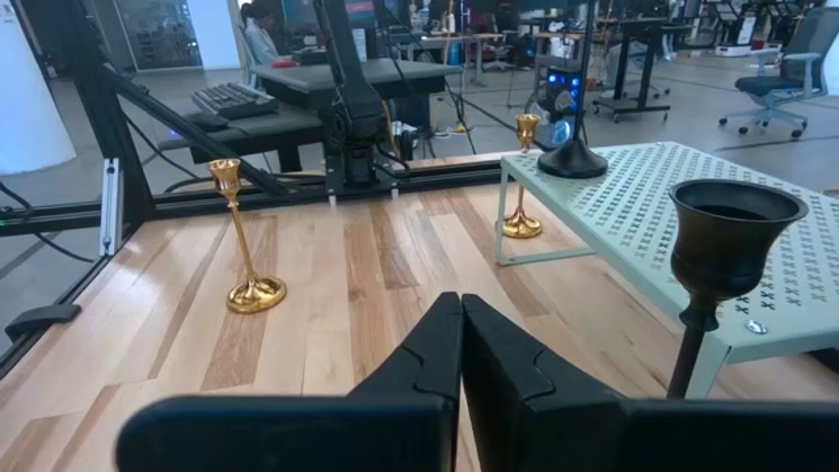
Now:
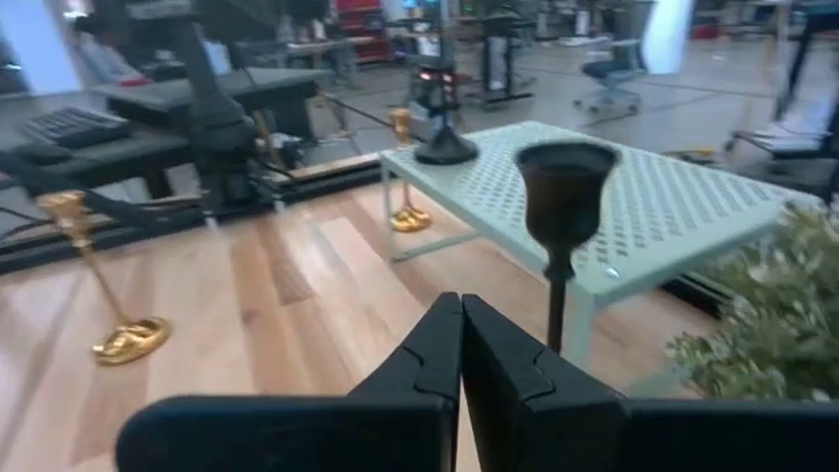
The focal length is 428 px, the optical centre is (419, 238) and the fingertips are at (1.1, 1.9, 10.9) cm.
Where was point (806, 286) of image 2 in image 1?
out of view
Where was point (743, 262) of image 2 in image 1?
out of view
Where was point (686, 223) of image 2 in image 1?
out of view
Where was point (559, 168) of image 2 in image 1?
[724, 210]
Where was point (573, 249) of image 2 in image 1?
[717, 299]
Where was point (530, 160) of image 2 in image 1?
[688, 196]
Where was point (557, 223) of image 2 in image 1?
[716, 273]
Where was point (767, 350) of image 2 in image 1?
out of view
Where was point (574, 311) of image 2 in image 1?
[704, 361]
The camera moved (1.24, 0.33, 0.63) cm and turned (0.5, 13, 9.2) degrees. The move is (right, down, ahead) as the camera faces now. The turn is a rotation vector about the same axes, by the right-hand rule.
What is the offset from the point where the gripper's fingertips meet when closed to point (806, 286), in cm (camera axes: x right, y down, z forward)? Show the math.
Same point in image 1: out of view, so can't triangulate
Depth by eye ≈ 15.6 cm
Right of the camera ≈ 14.3 cm
Down from the camera ≈ 1.8 cm
Offset = (right, down, depth) - fingertips = (14.3, 1.8, 15.6) - (1.1, 1.9, 10.9) = (13.2, -0.1, 4.7) cm
Would closing now pinch that exact spot? no
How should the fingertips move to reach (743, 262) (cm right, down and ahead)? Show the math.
Same point in image 1: out of view, so can't triangulate
Depth by eye ≈ 20.0 cm
Right of the camera ≈ 15.3 cm
Down from the camera ≈ 1.2 cm
Offset = (right, down, depth) - fingertips = (15.3, 1.2, 20.0) - (1.1, 1.9, 10.9) = (14.2, -0.7, 9.1) cm
Would closing now pinch that exact spot? no
